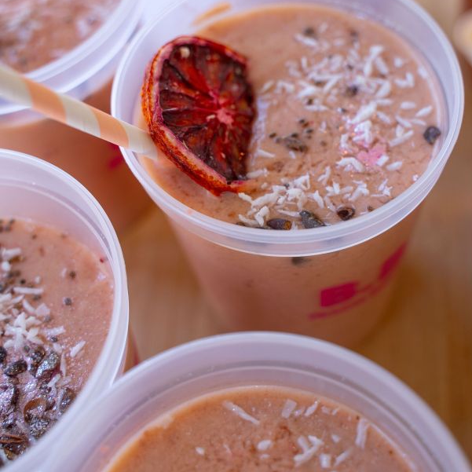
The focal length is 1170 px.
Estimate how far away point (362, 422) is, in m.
0.31
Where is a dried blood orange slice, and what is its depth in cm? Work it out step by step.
Position in the image: (201, 111)
Opposite edges: (181, 37), (223, 191)
Apparent size = √((223 - 181)² + (191 - 37)²) = 160 px
Real size ≈ 4.7 cm
Distance = focal length · real size / apparent size = 1170 · 4.7 / 160 = 34.4 cm
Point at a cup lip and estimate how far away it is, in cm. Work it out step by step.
Position in the image: (321, 232)
Opposite edges: (123, 154), (462, 113)
Apparent size = √((462 - 123)² + (154 - 113)²) = 341 px
Real size ≈ 9.6 cm
Distance = focal length · real size / apparent size = 1170 · 9.6 / 341 = 32.9 cm
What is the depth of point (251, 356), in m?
0.32
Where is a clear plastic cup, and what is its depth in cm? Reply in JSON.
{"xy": [325, 255], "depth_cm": 32.9}
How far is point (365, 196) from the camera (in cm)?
33.4
